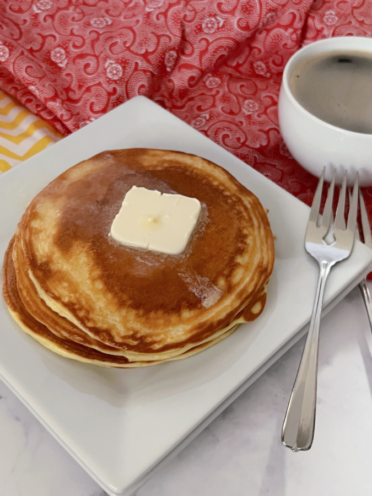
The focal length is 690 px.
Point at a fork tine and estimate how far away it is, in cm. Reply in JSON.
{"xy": [353, 207], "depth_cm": 44.6}
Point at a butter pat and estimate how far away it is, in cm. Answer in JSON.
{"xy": [156, 220], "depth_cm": 41.1}
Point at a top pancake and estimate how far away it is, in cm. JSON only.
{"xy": [136, 274], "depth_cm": 40.0}
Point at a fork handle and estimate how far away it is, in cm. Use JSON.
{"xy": [306, 379], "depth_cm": 38.4}
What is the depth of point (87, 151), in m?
0.48
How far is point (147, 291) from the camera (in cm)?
39.6
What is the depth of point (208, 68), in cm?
57.4
